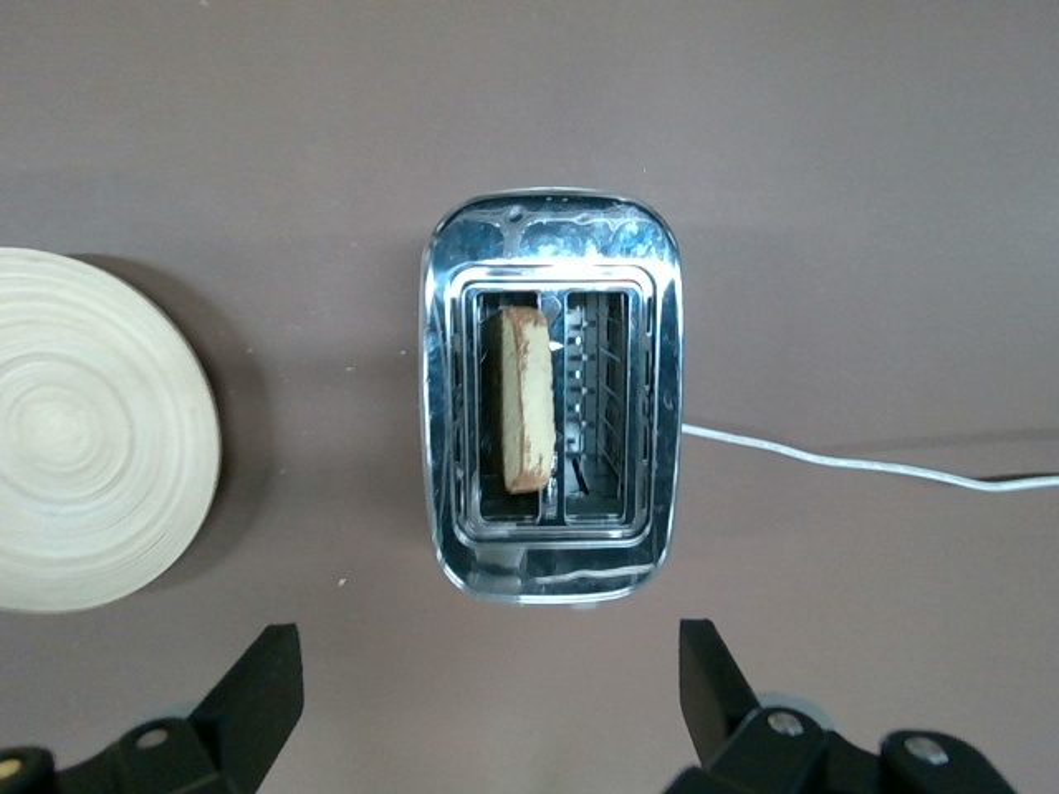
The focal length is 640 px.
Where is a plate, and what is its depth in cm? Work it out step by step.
Position in the image: (108, 412)
Opposite edges: (110, 275), (110, 601)
Size in pixels = 601 − 275 = 326 px
Actual size ≈ 28.1 cm
Distance = focal length × actual size ÷ size in pixels = 640 × 28.1 ÷ 326 = 55.2 cm
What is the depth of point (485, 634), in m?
0.596
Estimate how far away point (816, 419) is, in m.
0.566
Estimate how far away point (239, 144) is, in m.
0.516
